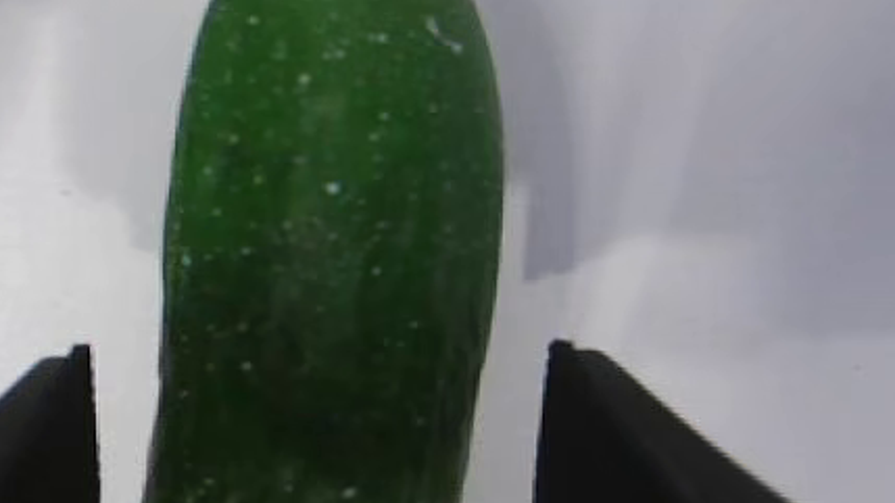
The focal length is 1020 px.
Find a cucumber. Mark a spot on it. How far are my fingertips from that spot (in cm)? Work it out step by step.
Where the fingertips would meet: pixel (311, 423), depth ≈ 12.1 cm
Cucumber: pixel (328, 351), depth ≈ 11.8 cm
Forward = object depth - fingertip depth = 11.8 - 12.1 = -0.3 cm
Right of the fingertips ≈ 0.2 cm
Down from the fingertips ≈ -0.9 cm
Total distance = sqrt(forward^2 + right^2 + down^2) = sqrt((-0.3)^2 + 0.2^2 + (-0.9)^2) = 1.0 cm
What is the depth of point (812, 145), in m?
0.152
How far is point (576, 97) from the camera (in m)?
0.154
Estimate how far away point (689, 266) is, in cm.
15.5
